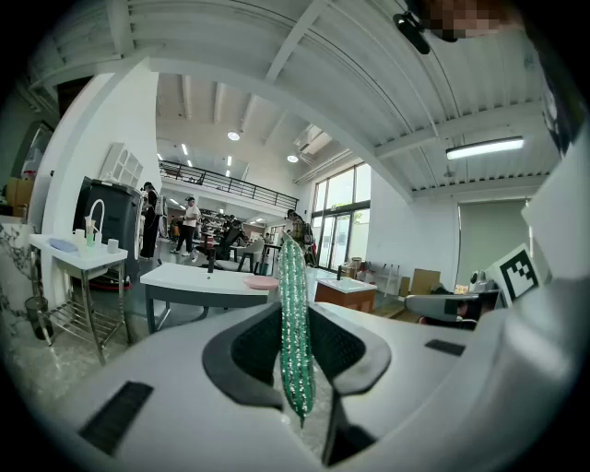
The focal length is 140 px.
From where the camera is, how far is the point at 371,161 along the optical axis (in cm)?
195.7

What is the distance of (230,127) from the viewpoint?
198.81 inches

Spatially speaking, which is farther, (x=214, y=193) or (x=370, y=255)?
(x=214, y=193)

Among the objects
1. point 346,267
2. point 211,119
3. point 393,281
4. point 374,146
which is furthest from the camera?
point 211,119

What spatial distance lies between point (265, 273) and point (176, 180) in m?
5.598

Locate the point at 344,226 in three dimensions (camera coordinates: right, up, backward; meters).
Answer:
(1.965, 0.333, -5.152)

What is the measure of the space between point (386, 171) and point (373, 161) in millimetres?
361

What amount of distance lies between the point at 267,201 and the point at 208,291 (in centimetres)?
655.7

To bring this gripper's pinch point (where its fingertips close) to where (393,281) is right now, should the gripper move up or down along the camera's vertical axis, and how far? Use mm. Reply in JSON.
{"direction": "down", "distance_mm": 1018}

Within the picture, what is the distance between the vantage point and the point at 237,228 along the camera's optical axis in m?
2.354

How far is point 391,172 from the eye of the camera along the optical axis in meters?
2.130

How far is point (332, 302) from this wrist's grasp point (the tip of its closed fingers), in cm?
128.3

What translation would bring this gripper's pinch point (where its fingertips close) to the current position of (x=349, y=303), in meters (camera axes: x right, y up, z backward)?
(0.507, -0.575, -1.028)

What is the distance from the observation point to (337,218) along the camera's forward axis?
5.506 meters

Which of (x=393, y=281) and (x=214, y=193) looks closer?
(x=393, y=281)

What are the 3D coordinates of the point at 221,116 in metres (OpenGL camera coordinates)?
(-3.069, 5.093, -4.486)

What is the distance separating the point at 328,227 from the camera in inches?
229.47

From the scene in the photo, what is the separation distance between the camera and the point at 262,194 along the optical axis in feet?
21.823

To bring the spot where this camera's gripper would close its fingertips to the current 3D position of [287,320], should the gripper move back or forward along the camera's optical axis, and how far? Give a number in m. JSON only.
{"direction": "back", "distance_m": 0.021}

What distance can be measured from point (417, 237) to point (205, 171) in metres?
7.909

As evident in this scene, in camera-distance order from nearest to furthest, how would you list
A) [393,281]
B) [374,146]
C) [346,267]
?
1. [374,146]
2. [393,281]
3. [346,267]

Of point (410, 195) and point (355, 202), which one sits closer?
point (410, 195)

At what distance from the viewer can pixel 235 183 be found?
6057mm

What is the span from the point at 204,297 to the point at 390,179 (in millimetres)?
3198

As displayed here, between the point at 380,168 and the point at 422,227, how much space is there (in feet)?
6.257

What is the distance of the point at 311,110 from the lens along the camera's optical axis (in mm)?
1278

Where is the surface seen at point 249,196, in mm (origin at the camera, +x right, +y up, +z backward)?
(-2116, 1844, -6406)
